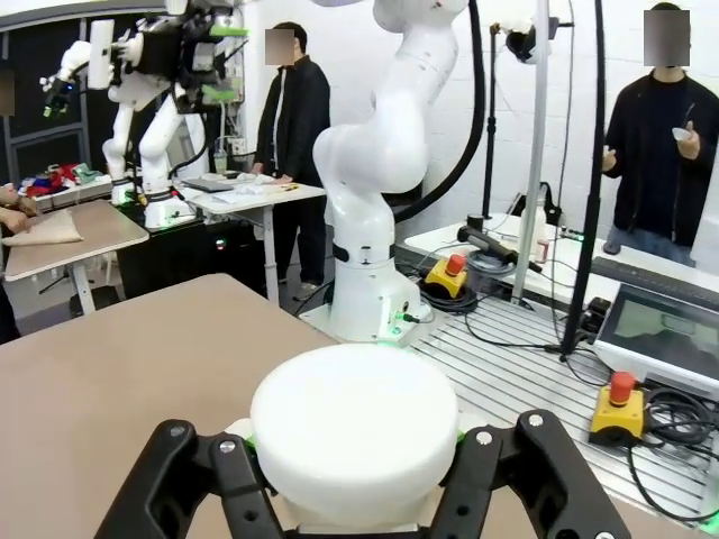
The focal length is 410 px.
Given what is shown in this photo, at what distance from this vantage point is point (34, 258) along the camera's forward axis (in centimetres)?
119.8

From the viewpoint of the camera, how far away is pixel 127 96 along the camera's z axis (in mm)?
404

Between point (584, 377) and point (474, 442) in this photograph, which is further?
point (584, 377)

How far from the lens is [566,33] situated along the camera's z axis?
1894 mm

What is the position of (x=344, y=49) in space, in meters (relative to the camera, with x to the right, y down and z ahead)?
(-0.116, -2.028, 3.241)

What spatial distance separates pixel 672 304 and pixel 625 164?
75.3 centimetres

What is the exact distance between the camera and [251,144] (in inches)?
187.50

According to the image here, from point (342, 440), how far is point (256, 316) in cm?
52.7

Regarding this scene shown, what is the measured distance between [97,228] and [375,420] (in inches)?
73.29

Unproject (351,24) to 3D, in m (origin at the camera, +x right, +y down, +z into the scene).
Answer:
(-0.054, -2.222, 3.095)

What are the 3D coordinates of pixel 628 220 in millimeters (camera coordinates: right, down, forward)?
(1054, -219, 1325)

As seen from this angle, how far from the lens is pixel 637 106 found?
3.693ft

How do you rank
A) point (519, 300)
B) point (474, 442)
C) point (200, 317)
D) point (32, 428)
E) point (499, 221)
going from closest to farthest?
point (474, 442) → point (32, 428) → point (200, 317) → point (519, 300) → point (499, 221)

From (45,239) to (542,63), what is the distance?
1859 mm

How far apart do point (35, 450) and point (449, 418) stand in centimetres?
45.3

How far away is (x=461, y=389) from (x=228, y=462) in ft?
1.98

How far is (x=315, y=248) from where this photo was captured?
2.48m

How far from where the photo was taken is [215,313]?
1.974 ft

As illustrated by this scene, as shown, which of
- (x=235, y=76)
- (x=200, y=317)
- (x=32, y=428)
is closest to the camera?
(x=32, y=428)

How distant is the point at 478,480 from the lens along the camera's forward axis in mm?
87

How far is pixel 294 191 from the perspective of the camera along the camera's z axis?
1.99m

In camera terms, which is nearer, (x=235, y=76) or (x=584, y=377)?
(x=584, y=377)

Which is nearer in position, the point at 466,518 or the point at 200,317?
the point at 466,518
